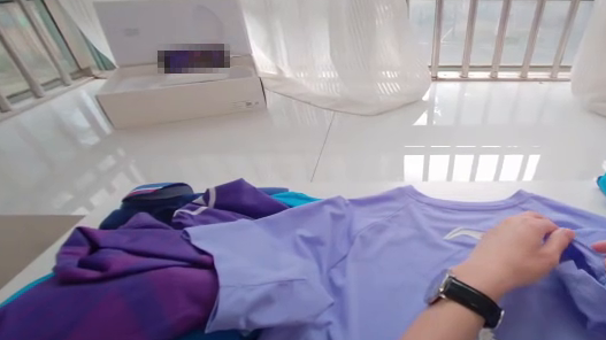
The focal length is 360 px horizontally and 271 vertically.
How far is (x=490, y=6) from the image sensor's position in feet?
2.667

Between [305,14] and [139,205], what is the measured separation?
28.02 inches

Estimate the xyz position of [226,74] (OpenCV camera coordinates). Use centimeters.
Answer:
(-21.9, -36.7, 107.8)

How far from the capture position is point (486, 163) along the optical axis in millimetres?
1359

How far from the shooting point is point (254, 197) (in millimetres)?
523

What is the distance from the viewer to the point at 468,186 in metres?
1.489

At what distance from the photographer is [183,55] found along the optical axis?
1.108 meters

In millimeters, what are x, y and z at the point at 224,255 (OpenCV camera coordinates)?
(-65, 98, 401)

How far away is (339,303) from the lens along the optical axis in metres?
0.422

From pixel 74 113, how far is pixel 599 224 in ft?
5.012

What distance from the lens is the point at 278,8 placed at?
934 millimetres

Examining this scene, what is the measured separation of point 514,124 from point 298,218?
103.9 centimetres

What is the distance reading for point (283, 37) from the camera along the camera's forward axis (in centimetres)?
99.9

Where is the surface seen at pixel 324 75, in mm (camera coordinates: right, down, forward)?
(55, -359, 1012)

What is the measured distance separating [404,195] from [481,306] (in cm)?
23.2

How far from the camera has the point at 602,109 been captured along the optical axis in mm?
737
